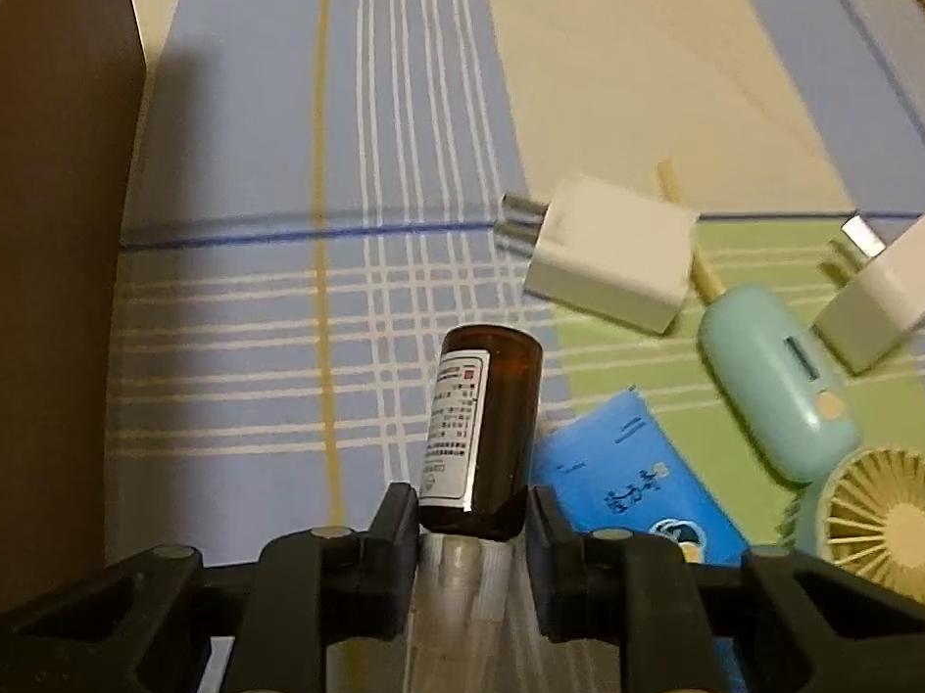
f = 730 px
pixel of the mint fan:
(891, 531)
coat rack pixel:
Not in the image.
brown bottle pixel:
(482, 430)
